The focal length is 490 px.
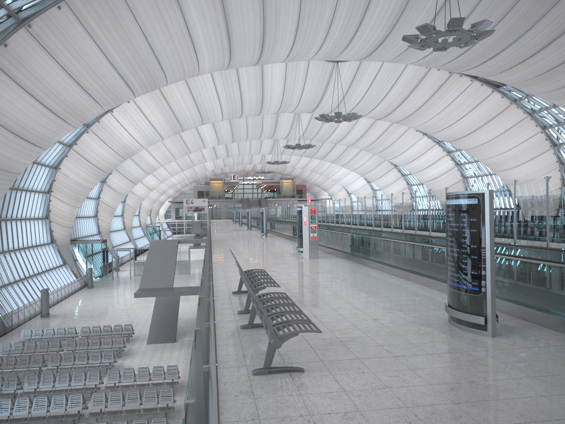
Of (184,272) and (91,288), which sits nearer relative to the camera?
(91,288)

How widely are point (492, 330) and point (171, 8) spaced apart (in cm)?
2257

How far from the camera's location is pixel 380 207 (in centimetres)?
1782

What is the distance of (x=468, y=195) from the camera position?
646 centimetres

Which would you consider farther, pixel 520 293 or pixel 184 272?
pixel 184 272

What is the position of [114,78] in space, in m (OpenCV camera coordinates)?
(-9.14, -7.25, 26.63)

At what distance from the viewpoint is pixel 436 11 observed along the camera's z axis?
2730 centimetres

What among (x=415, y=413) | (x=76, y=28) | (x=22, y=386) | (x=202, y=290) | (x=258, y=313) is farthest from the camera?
(x=76, y=28)

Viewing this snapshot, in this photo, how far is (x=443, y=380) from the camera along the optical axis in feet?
15.4

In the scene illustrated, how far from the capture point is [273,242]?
1052 inches

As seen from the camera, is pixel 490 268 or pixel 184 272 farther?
pixel 184 272

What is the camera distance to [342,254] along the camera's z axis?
16983 millimetres

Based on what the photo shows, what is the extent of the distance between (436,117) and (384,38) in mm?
21014

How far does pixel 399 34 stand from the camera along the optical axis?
2928 cm

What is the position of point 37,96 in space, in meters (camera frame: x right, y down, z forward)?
(-12.47, -5.88, 24.87)

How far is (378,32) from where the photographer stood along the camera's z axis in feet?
95.0

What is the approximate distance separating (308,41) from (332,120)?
12.5 metres

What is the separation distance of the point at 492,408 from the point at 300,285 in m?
6.98

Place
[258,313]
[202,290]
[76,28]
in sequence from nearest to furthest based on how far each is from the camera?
[202,290], [258,313], [76,28]

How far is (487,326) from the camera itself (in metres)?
6.26

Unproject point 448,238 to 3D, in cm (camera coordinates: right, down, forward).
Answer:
(237, 38, 700)

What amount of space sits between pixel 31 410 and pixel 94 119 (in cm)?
2899

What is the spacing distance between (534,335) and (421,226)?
8193 mm
